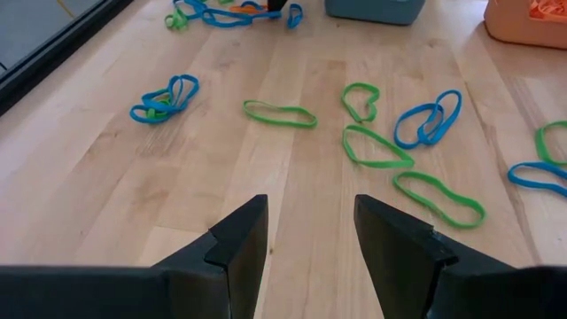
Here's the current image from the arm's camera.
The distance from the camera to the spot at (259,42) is 38.8 cm.
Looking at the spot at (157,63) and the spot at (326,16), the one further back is the spot at (326,16).
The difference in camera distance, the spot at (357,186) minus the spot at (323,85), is -8.6 cm.
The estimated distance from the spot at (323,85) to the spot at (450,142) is 14.5 cm.
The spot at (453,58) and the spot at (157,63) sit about 37.6 cm from each other.
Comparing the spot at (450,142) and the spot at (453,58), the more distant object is the spot at (453,58).
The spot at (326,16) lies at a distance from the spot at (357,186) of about 31.0 cm.
